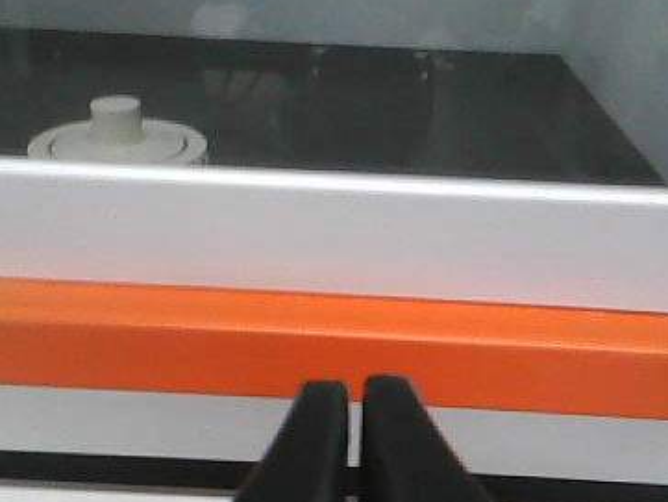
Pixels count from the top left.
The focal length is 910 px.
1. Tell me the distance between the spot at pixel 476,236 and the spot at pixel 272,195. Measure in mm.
62 mm.
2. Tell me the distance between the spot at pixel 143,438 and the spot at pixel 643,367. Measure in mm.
158 mm.
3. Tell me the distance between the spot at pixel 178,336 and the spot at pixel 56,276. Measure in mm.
45 mm.
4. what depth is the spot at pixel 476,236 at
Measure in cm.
27.1 cm.
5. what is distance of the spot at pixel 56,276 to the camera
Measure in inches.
11.1 in.
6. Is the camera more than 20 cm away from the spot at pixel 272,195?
Yep.
